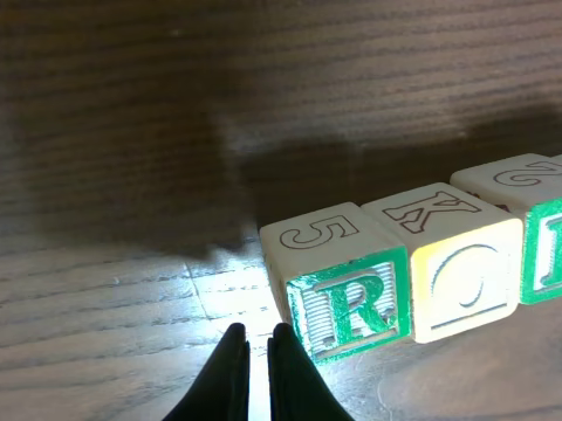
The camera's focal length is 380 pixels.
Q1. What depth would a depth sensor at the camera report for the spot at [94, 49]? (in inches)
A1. 3.4

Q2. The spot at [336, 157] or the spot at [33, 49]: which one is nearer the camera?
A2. spot at [33, 49]

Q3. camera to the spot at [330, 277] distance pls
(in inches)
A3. 3.5

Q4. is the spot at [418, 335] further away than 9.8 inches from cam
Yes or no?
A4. No

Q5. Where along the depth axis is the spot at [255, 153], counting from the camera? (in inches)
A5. 4.2

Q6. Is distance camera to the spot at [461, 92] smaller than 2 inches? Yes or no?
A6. No

